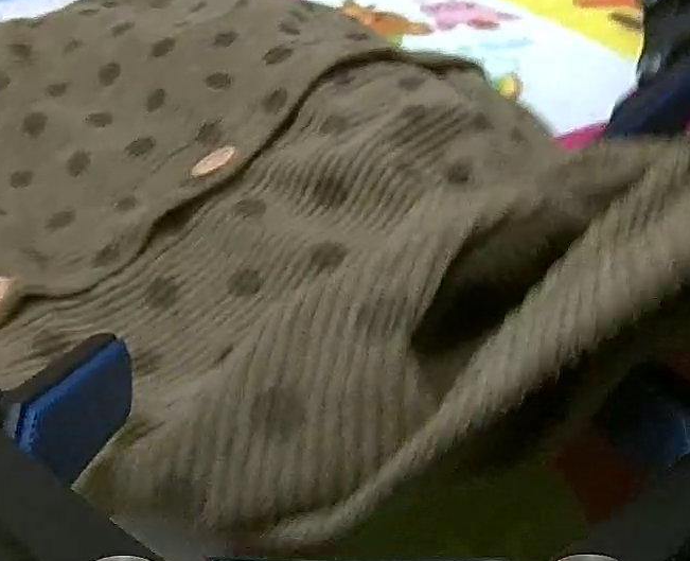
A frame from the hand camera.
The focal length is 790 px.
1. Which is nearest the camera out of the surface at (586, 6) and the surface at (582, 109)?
The surface at (582, 109)
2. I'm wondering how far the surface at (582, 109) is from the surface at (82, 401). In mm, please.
289 mm
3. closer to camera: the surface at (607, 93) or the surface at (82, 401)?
The surface at (82, 401)
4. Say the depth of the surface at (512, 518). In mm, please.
190 mm
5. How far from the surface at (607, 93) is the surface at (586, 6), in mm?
129 mm
